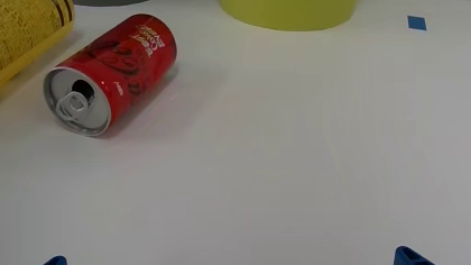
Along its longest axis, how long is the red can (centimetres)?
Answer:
10.8 cm.
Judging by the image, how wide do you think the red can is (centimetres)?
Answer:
5.2 cm.
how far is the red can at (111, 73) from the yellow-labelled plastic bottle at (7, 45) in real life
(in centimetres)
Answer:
10.0 cm.
